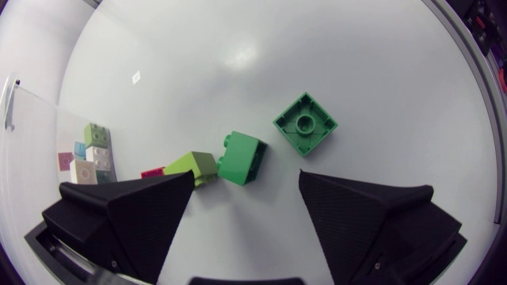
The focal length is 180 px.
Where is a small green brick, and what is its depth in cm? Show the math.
Pixel: (238, 165)
Edge pixels: (232, 181), (248, 135)
Size in the image = √((248 − 232)² + (181 − 135)²) = 49 px
Physical size ≈ 3.1 cm
Distance = focal length × physical size ÷ size in the image = 180 × 3.1 ÷ 49 = 11.4 cm
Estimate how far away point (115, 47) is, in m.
0.25
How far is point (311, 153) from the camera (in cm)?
13.0
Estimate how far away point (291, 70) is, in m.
0.14
